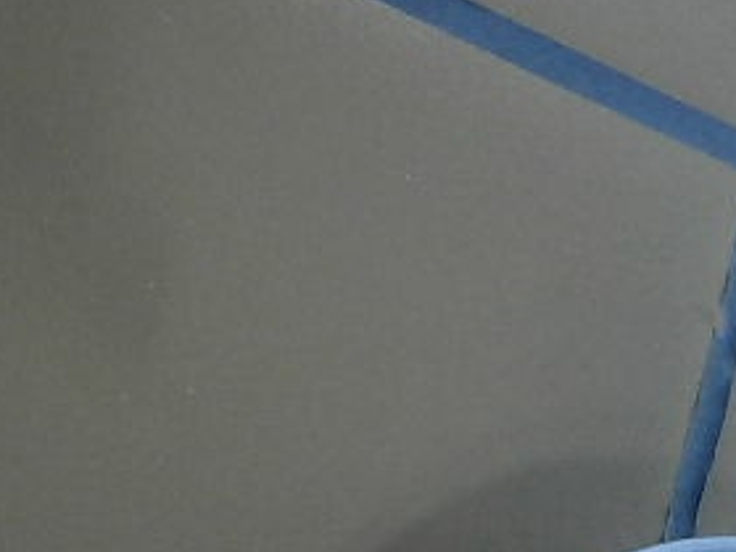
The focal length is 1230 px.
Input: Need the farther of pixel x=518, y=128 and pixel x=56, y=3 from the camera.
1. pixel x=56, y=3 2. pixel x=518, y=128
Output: 2
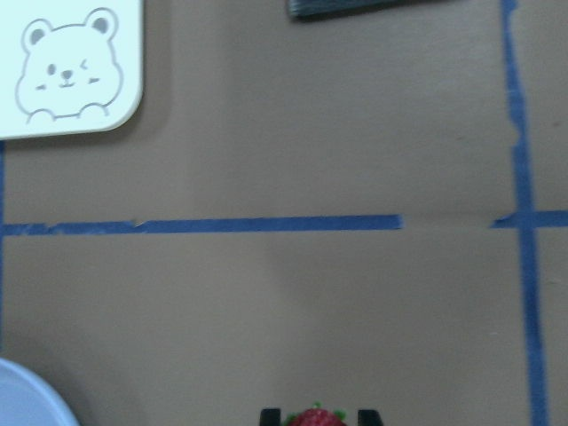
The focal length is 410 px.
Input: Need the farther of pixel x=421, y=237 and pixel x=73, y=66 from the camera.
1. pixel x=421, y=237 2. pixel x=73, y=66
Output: 2
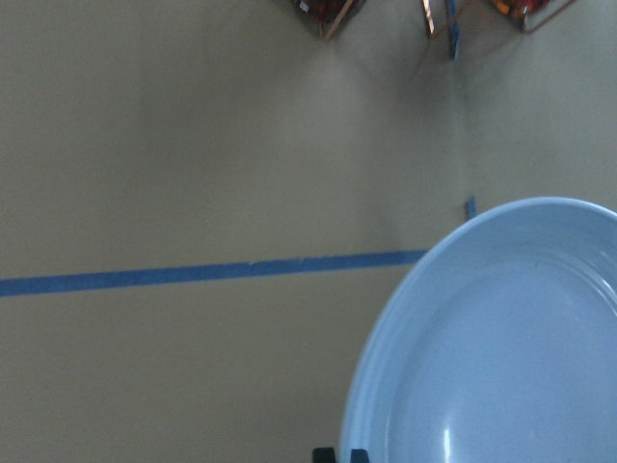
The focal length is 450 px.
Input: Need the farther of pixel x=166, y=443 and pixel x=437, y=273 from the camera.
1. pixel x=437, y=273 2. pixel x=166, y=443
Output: 2
